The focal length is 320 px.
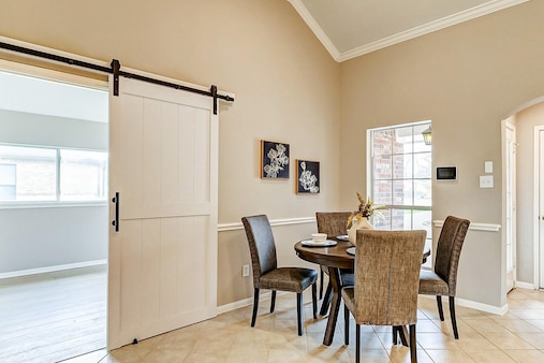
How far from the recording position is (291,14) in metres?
4.08

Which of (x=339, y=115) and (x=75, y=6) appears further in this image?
(x=339, y=115)

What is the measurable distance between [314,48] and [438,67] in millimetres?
1599

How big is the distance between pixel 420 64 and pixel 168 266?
3573mm

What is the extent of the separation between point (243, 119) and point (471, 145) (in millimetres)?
2501

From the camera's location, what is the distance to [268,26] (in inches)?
151

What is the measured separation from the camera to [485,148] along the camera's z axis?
3262mm

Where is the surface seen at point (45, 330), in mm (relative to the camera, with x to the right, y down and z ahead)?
(-2003, 1327, 3013)

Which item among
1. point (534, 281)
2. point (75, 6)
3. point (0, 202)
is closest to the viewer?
point (75, 6)

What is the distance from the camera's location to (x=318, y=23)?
433 centimetres

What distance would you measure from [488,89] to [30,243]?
6.35m

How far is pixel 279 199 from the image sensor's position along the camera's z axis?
3869mm

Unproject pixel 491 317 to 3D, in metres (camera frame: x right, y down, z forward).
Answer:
(2.20, 1.36, 3.04)

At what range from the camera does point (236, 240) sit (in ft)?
11.4

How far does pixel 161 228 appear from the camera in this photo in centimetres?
289

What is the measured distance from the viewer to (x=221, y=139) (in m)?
3.36

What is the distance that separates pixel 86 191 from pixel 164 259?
350 centimetres

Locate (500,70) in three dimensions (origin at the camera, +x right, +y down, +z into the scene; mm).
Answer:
(2369, -1149, 3194)

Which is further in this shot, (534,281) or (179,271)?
(534,281)

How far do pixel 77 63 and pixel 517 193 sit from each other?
5.06 metres

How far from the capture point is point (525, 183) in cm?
400

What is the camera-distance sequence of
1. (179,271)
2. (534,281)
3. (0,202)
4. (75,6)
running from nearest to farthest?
(75,6), (179,271), (534,281), (0,202)

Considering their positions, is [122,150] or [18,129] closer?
[122,150]
